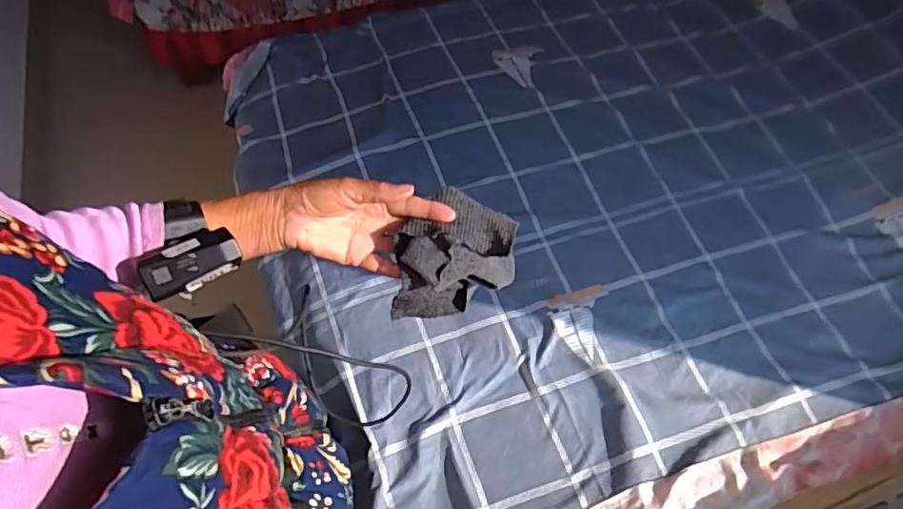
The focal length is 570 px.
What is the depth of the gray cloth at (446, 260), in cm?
54.4
